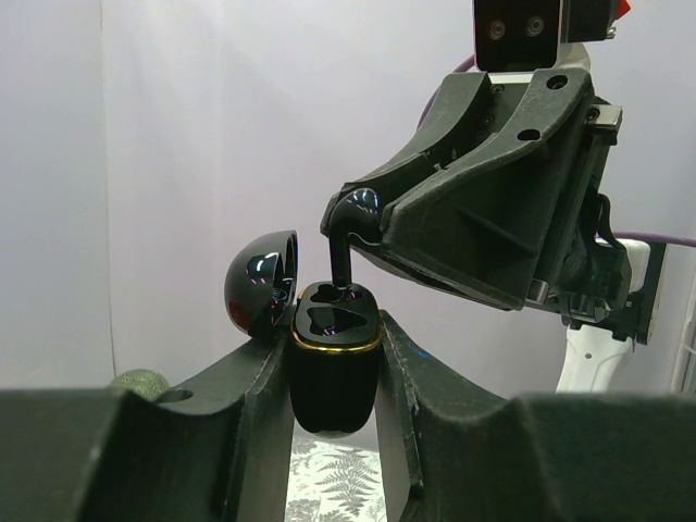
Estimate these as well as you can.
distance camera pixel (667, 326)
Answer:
647 mm.
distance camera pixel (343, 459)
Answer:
720 mm.
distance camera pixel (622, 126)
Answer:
613 mm.
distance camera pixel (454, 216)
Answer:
142 mm.
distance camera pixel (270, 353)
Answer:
99 mm.
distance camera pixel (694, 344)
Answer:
623 mm.
